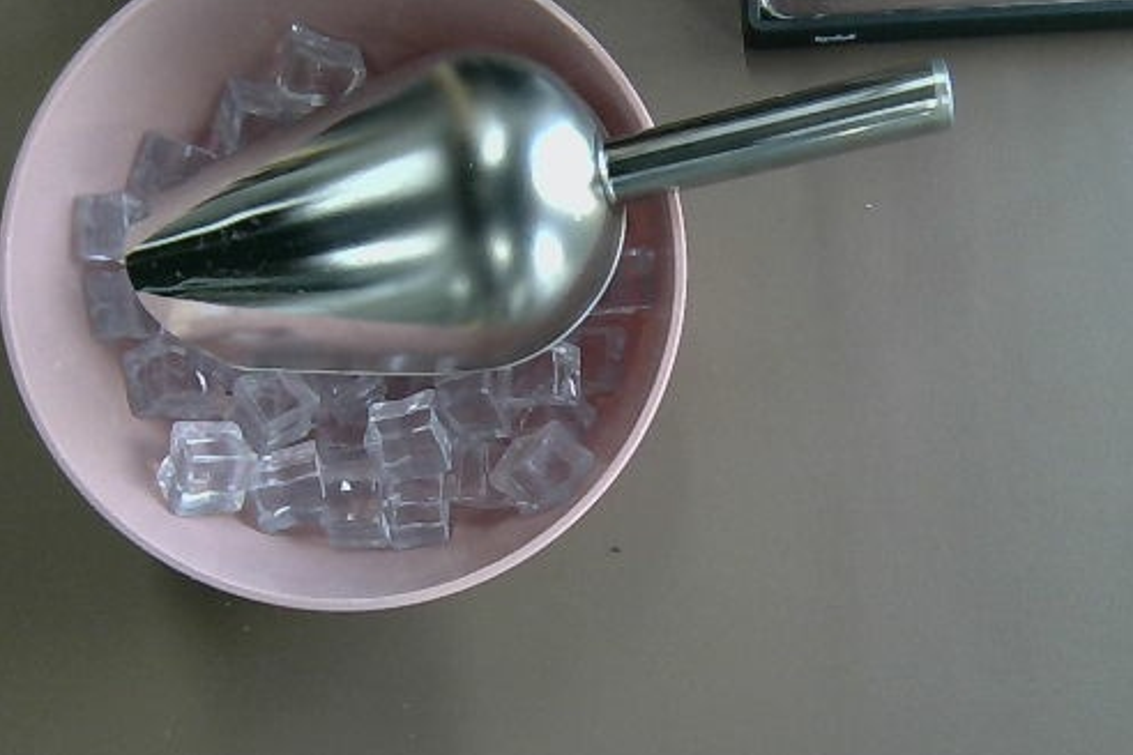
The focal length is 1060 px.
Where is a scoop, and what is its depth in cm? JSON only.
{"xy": [431, 224], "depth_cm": 29.9}
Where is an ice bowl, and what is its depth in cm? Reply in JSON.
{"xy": [411, 1], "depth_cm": 33.3}
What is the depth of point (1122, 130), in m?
0.416
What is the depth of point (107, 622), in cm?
40.2
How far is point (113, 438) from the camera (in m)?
0.333
